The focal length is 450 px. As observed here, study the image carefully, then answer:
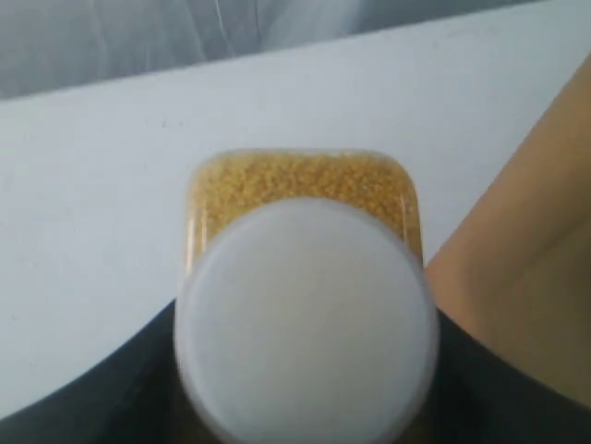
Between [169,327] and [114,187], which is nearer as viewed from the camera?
[169,327]

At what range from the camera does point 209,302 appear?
0.242 feet

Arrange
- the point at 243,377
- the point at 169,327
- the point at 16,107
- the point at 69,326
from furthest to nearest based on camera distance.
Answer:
the point at 16,107, the point at 69,326, the point at 169,327, the point at 243,377

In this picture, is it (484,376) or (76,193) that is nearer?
(484,376)

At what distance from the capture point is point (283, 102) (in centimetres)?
52.2

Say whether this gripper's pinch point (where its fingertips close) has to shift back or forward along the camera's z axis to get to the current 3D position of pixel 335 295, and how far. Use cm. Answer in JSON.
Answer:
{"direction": "back", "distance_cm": 4.3}

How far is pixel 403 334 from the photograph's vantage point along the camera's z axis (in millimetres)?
75

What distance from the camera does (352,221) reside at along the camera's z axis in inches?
3.18

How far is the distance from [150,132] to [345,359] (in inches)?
18.86

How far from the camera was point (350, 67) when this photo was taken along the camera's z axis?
21.39 inches

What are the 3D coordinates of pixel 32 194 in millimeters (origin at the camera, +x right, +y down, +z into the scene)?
(-271, -7, 475)

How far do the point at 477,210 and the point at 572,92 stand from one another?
0.329ft

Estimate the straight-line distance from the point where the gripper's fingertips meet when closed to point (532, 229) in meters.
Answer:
0.14

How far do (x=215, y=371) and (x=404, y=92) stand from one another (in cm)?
49.6

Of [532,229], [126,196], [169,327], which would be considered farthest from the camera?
[126,196]

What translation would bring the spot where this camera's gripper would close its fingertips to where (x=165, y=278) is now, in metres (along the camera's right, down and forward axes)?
(-0.121, 0.040, 0.305)

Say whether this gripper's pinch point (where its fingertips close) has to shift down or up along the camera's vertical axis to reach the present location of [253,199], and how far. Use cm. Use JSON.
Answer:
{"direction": "up", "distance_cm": 3.2}

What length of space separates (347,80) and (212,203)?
46.7cm

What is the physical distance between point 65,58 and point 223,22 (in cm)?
21.6

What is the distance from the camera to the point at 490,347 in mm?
259

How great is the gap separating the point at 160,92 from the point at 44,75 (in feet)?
0.67

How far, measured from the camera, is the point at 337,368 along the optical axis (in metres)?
0.07

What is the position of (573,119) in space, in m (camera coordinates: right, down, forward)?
(0.108, -0.031, 0.177)

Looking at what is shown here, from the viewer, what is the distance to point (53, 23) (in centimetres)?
56.9

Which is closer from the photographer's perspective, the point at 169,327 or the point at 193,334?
the point at 193,334

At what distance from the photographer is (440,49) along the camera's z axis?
553mm

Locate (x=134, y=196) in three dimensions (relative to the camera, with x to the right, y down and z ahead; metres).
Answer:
(-0.165, -0.005, 0.469)
